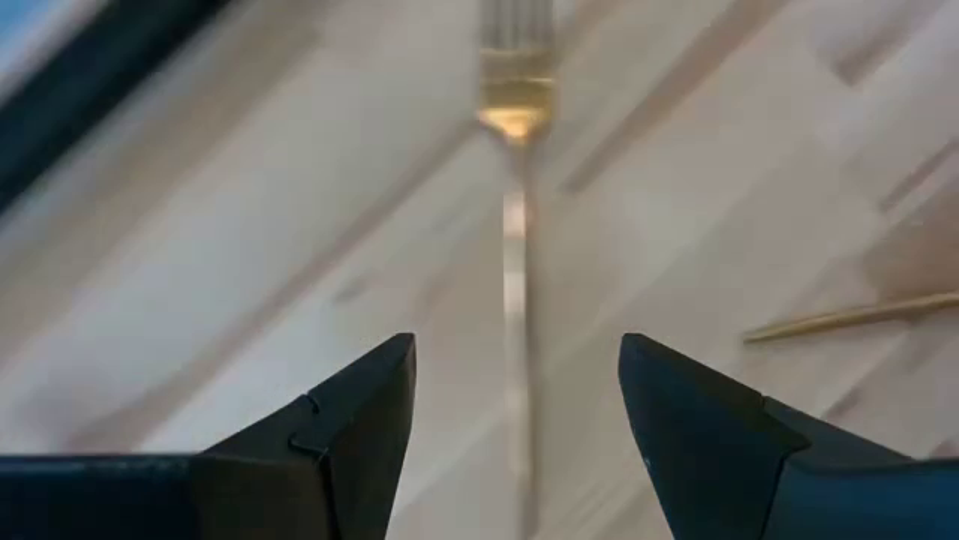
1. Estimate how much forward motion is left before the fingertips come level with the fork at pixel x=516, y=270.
Approximately 0.09 m.
